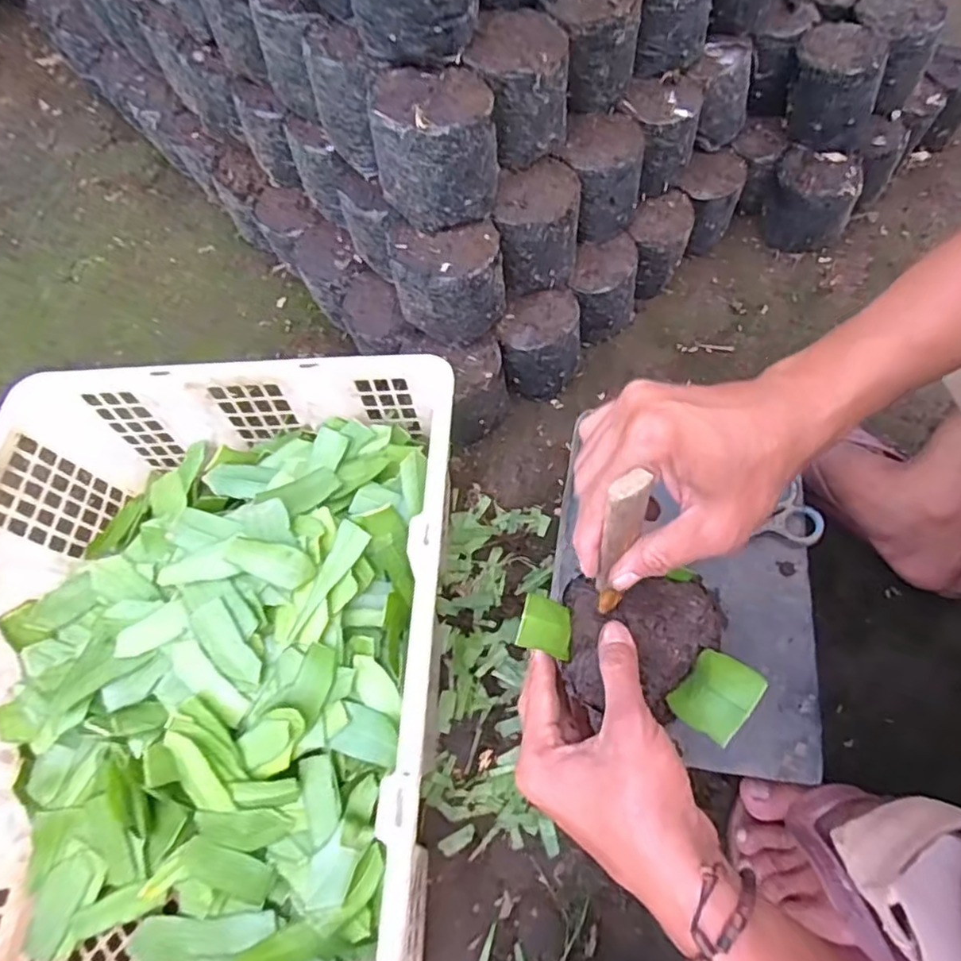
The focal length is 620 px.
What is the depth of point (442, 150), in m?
0.48
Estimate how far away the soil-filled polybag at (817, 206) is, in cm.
74.5
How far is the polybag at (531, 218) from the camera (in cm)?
59.9
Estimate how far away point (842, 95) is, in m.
0.65
